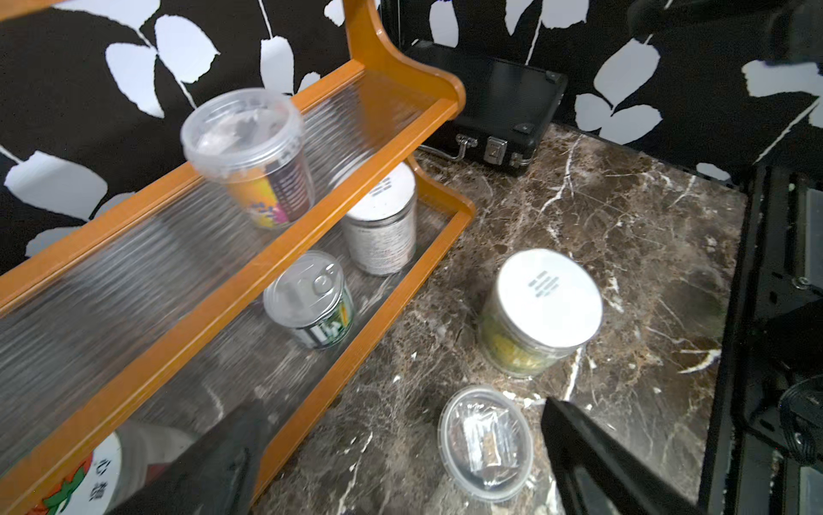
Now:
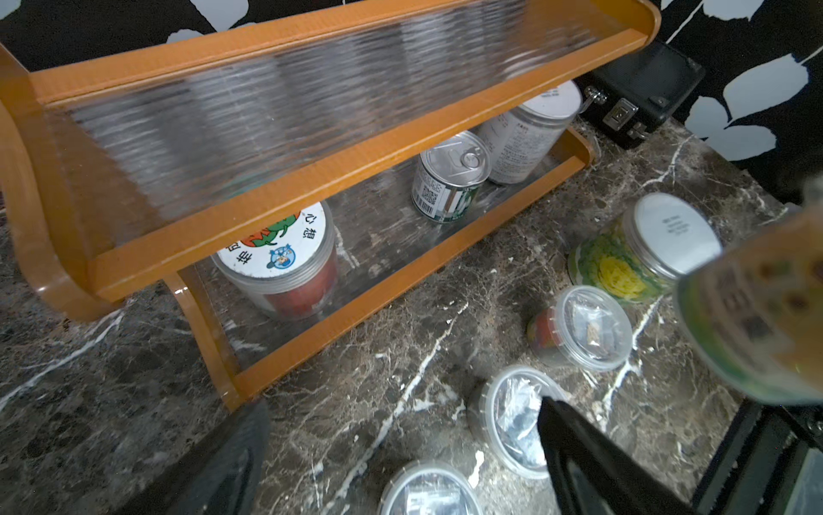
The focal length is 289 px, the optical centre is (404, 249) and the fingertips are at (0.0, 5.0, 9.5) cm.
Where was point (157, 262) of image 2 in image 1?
out of view
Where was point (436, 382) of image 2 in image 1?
out of view
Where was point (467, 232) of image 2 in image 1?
[353, 350]
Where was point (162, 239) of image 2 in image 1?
out of view
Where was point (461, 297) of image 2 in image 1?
[363, 428]
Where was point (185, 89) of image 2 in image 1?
out of view
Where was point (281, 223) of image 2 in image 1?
[64, 490]
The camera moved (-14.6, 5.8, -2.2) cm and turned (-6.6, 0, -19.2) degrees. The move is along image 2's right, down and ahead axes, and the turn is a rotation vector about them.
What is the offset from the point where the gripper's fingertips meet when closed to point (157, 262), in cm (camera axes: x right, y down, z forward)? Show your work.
Match in image 1: out of view, so can't triangulate
Estimated depth ≈ 12.7 cm
Right of the camera = (x - centre x) * depth / focal length = (157 - 404) * 12.7 / 289 = -10.9 cm
Down from the camera = (y - centre y) * depth / focal length = (262 - 249) * 12.7 / 289 = 0.6 cm
From the fingertips = (right, down, depth) - fingertips = (-10.9, 0.6, 12.7) - (0.0, 5.0, 9.5) = (-10.9, -4.4, 3.2) cm
Between the fingers? no
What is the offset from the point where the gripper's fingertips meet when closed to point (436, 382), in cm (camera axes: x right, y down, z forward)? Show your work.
Match in image 1: out of view, so can't triangulate
Estimated depth ≈ 27.3 cm
Right of the camera ≈ 3.0 cm
Down from the camera ≈ 11.7 cm
From the fingertips = (right, down, depth) - fingertips = (3.0, 11.7, 27.3) - (0.0, 5.0, 9.5) = (3.0, 6.7, 17.8) cm
Between the fingers? no
